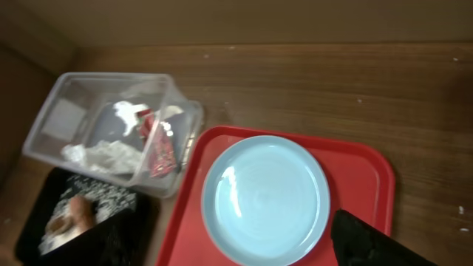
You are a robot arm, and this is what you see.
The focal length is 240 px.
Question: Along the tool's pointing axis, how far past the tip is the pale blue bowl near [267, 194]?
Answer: 0.215 m from the fingertips.

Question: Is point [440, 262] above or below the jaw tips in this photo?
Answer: Point [440, 262] appears below the jaw tips in the photo.

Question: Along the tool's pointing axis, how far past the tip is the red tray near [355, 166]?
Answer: 0.208 m from the fingertips.

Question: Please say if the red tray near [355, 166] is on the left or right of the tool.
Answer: Right, no doubt.

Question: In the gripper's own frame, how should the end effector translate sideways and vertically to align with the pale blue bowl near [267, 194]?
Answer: Shift 0.048 m to the right and 0.161 m down.

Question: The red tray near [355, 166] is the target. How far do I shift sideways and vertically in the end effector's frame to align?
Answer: To line the gripper up with the red tray near [355, 166] in its own frame, it should move 0.165 m to the right and 0.107 m down.

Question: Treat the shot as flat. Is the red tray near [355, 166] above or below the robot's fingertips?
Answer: The red tray near [355, 166] appears above the robot's fingertips in the shot.

